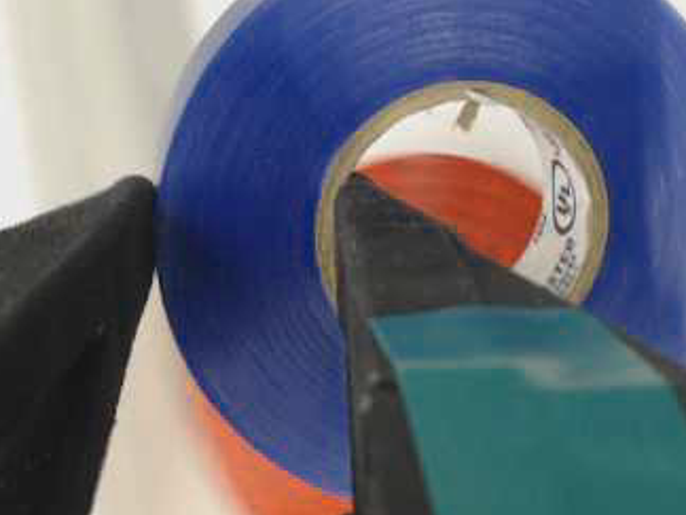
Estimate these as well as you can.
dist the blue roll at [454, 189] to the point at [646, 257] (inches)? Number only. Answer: 4.3
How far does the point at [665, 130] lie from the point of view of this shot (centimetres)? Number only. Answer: 15.3
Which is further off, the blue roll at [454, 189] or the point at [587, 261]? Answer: blue roll at [454, 189]
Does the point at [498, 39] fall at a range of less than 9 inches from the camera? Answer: yes
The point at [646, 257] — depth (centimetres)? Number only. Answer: 12.4
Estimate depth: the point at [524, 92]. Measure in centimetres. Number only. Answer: 15.3
